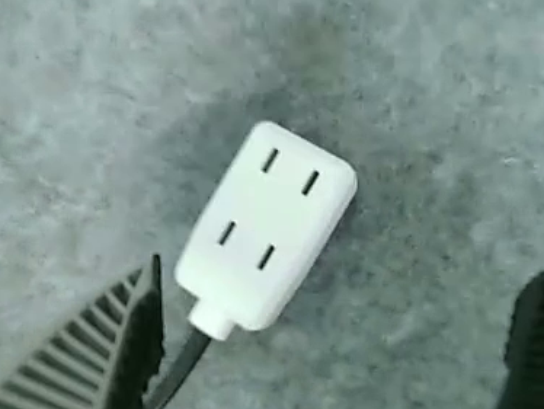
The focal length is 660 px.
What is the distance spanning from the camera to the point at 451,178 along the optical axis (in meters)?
0.181

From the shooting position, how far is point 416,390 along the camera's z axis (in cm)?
17.6

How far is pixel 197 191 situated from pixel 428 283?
6.9cm

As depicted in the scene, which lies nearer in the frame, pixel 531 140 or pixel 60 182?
pixel 531 140

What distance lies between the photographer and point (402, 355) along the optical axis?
17.7 cm

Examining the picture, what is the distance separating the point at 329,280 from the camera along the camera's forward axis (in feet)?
0.602

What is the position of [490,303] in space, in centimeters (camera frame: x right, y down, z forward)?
(5.6, 2.5, 17.5)

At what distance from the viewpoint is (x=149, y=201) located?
0.195 m

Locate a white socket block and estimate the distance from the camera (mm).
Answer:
(265, 226), 168 mm

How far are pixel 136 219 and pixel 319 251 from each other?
5.7cm

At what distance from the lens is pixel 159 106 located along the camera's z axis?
0.198 metres

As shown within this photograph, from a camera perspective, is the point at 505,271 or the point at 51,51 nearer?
the point at 505,271

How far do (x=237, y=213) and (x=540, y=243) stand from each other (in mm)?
78

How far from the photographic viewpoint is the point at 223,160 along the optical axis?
19.3 cm

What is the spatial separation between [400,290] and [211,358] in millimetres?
55

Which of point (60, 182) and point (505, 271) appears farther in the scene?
point (60, 182)

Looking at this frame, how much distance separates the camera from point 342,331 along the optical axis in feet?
0.594

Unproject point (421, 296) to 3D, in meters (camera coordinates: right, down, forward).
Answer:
(0.039, 0.024, 0.178)
